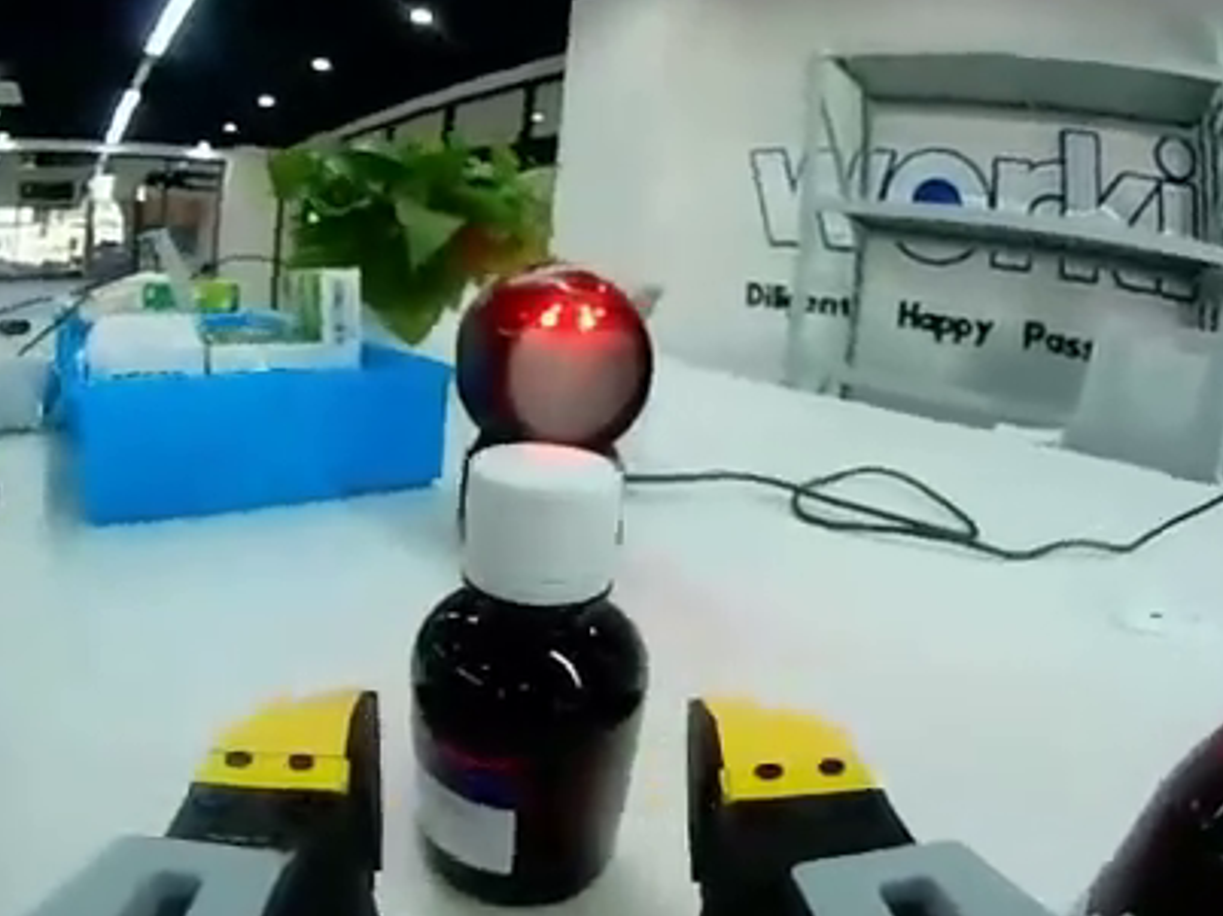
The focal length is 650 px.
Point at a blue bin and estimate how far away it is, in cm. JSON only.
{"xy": [250, 421], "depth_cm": 31.0}
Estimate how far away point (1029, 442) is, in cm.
68.3
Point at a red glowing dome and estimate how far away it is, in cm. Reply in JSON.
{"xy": [552, 351], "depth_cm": 27.3}
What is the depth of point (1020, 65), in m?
1.460
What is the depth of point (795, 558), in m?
0.323
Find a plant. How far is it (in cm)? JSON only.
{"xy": [409, 223], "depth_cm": 57.8}
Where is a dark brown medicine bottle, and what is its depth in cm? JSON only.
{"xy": [530, 710], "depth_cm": 10.1}
